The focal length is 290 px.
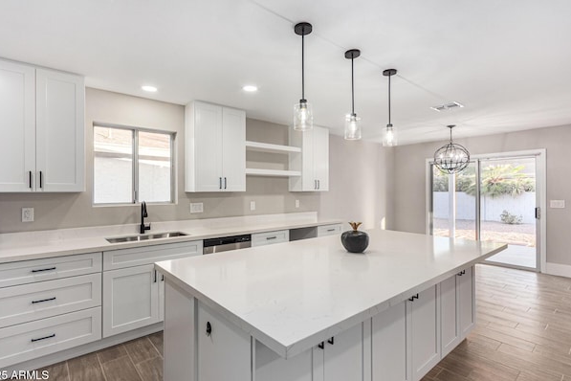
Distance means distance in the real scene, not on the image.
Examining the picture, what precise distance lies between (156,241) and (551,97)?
14.8 ft

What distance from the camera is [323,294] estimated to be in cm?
134

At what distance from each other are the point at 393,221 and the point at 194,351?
244 inches

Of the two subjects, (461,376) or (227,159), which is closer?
(461,376)

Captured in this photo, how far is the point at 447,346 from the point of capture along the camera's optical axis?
2205 mm

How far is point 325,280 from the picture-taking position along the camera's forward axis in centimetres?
156

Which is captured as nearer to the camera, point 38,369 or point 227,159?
point 38,369

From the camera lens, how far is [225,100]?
11.1 ft

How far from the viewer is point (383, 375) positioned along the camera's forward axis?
5.24ft

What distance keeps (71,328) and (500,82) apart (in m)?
4.45

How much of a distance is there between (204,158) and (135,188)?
83 centimetres

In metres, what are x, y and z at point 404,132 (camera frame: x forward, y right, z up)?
(5.32, 2.16, 1.05)

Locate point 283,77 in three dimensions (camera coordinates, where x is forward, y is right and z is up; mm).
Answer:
(2712, -17, 1048)

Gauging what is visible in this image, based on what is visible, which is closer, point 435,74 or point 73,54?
point 73,54

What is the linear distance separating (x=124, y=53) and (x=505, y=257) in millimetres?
6534

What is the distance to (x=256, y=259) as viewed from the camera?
78.8 inches

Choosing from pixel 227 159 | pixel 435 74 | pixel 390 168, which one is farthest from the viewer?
pixel 390 168

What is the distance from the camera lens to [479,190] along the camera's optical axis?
5.63 meters

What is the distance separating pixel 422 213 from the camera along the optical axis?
6.44 m

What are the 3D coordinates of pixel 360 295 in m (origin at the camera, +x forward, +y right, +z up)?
(1.33, 0.34, -0.47)

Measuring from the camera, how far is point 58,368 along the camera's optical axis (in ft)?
7.67

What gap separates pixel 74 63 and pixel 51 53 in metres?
0.18

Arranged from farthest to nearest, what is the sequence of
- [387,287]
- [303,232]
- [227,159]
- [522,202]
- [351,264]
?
1. [522,202]
2. [303,232]
3. [227,159]
4. [351,264]
5. [387,287]
